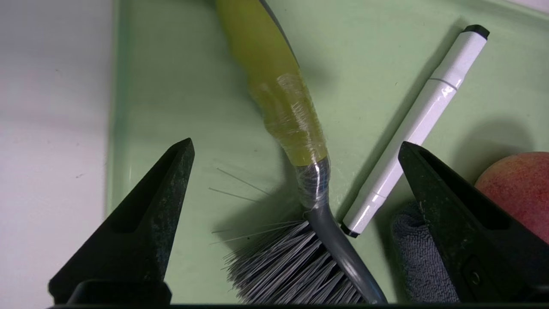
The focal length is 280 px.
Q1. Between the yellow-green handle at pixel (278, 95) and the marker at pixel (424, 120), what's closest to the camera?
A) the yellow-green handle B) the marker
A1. A

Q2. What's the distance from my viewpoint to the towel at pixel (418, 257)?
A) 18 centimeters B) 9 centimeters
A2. A

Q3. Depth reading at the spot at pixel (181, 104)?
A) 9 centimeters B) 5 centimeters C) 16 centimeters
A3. C

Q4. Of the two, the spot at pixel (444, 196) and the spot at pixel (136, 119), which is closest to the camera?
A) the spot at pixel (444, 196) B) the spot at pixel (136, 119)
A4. A

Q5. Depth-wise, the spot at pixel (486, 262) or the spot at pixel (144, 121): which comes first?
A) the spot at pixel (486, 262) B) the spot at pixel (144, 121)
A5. A

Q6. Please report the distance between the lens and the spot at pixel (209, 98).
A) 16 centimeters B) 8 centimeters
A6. A

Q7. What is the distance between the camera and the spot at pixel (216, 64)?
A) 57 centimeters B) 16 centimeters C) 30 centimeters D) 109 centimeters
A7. B

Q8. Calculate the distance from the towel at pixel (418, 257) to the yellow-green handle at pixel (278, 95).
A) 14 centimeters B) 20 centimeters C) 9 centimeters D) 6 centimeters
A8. A

